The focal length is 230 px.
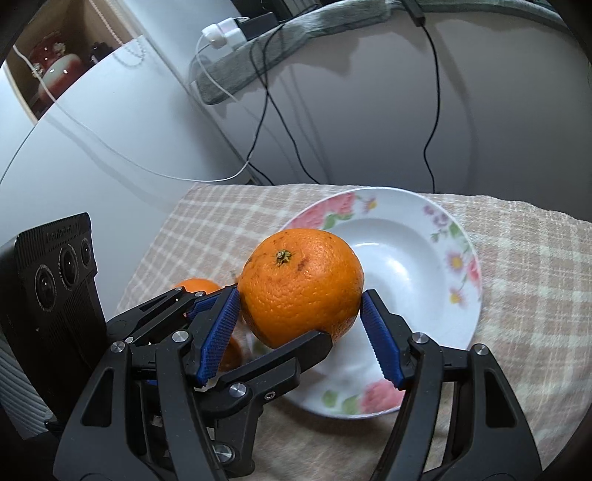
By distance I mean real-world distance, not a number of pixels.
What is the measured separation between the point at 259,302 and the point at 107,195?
43.8 cm

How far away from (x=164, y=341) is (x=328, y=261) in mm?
82

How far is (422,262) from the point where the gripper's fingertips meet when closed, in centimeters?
9.6

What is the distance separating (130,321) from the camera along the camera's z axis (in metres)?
0.116

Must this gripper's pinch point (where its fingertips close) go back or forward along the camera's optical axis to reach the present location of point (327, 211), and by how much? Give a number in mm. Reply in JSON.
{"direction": "forward", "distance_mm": 76}

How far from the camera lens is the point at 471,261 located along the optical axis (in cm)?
11.6

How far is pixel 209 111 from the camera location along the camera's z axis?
0.463 metres

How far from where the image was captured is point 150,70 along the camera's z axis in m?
0.324

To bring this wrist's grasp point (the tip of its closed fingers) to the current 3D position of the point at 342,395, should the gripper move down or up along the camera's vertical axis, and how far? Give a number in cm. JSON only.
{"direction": "down", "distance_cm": 6.3}

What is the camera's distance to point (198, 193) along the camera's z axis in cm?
42.8

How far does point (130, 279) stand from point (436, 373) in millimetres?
522

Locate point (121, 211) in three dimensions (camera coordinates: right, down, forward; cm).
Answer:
(-35.8, -4.8, 36.3)

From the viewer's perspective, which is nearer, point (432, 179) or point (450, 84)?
point (450, 84)

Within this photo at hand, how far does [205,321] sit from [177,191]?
462mm

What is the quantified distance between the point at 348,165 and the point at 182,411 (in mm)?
450

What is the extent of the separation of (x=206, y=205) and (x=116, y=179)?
21.3cm

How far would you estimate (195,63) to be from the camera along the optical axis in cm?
39.4

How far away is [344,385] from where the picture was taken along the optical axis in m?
0.121

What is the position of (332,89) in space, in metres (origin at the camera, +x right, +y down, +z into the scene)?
(0.054, -0.224, 0.299)

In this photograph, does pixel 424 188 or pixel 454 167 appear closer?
pixel 454 167

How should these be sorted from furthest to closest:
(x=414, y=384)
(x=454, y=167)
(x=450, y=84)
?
(x=454, y=167) > (x=450, y=84) > (x=414, y=384)

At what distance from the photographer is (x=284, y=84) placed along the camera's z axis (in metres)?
0.326

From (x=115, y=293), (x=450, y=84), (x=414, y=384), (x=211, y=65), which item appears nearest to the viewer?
(x=414, y=384)

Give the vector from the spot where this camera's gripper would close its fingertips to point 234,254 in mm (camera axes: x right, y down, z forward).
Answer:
(-79, -13, 144)

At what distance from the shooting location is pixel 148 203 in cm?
41.1

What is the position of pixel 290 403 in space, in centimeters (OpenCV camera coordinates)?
(-0.5, 13.4, 14.5)

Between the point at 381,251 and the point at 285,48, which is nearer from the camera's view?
the point at 381,251
